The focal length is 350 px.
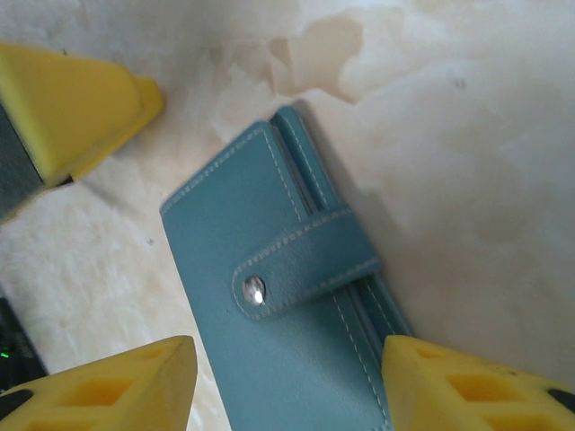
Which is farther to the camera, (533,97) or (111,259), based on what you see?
(111,259)

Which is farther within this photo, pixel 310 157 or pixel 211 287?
pixel 211 287

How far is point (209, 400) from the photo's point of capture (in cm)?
16.1

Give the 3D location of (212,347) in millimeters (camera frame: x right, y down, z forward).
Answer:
(-29, 50, 136)

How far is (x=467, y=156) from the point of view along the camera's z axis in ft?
0.298

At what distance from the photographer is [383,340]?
10.3 cm

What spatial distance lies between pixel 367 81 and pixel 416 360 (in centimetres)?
8.0

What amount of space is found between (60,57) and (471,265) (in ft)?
0.407

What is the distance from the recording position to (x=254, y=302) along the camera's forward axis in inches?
4.49

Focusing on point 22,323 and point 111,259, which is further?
point 22,323

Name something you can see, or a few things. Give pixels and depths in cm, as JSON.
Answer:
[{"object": "wallet", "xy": [287, 296], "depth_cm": 10.6}]

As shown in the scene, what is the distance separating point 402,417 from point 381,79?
0.090m

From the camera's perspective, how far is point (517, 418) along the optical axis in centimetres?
5.7

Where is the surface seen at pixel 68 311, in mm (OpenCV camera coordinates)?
(-171, 72, 274)

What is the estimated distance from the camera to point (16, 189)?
3.62 inches

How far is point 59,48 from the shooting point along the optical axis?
10.55 inches

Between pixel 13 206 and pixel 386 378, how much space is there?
0.108m

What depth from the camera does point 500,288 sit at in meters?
0.087
